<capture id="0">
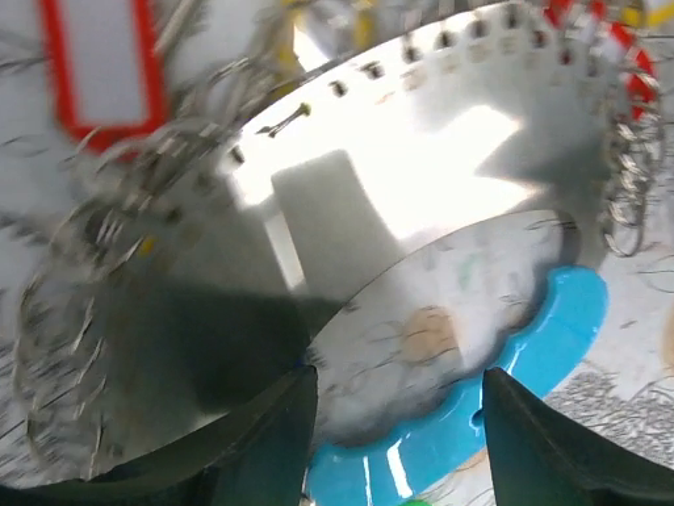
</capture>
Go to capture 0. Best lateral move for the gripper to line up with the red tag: left.
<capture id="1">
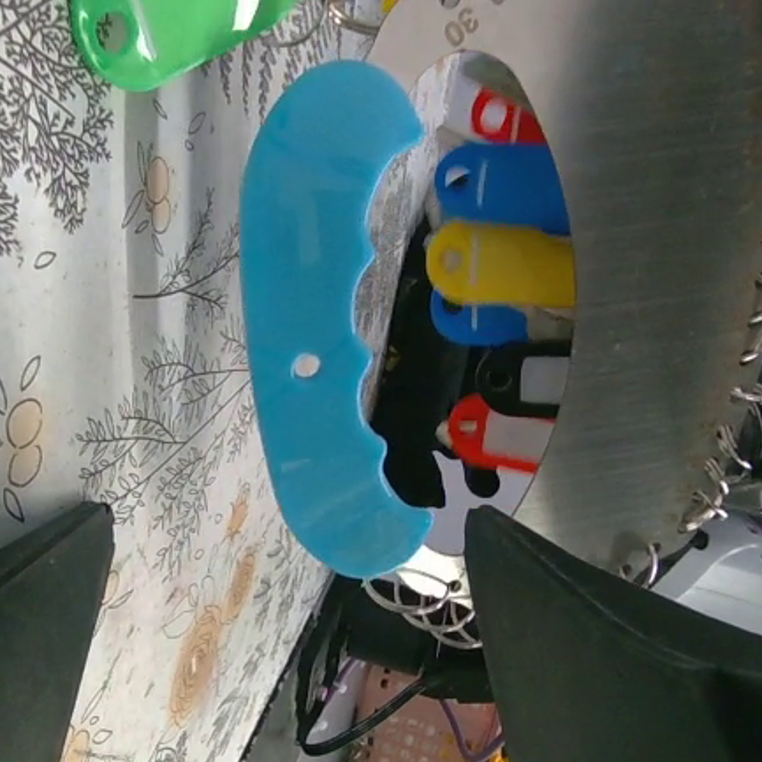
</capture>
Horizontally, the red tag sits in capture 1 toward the right.
